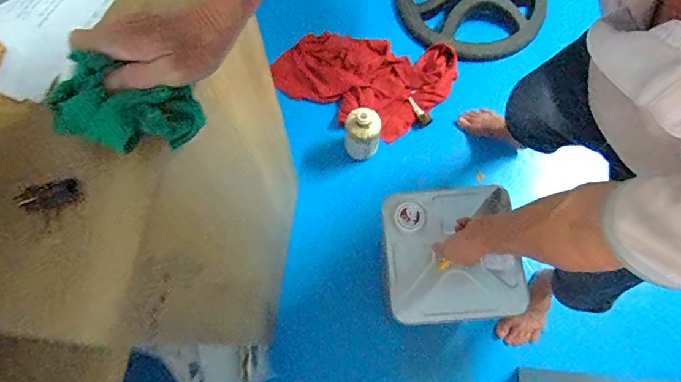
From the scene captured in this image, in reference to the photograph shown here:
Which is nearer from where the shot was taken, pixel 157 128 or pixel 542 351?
pixel 157 128

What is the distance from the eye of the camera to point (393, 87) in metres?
1.329

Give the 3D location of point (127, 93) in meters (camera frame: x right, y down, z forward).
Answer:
(-0.178, -0.082, 0.351)

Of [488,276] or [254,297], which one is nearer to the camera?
[488,276]

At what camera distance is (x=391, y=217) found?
2.616ft

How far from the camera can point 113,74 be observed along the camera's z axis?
34.5cm

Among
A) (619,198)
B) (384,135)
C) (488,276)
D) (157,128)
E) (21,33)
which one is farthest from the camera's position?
(384,135)

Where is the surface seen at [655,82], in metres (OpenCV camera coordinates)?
(0.135, -0.047, 0.178)

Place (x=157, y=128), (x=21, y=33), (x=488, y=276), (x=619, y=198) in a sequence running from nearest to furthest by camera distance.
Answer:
(x=619, y=198)
(x=157, y=128)
(x=21, y=33)
(x=488, y=276)

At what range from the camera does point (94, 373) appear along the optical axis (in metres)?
0.375

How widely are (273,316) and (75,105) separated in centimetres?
89.4

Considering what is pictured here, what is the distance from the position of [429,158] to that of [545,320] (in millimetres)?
549

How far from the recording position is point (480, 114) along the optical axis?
4.227ft

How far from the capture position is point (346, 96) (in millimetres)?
1321

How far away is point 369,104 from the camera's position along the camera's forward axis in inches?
51.56

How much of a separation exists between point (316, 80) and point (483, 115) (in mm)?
532

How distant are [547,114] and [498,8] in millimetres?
818

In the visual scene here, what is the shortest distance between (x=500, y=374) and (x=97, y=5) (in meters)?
1.128

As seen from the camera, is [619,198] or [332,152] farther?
[332,152]

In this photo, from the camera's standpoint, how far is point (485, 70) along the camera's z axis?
4.439 ft

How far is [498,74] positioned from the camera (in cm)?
133.3

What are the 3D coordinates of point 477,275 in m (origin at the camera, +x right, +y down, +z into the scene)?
(0.248, 0.152, 0.756)

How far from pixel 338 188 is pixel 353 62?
0.411m
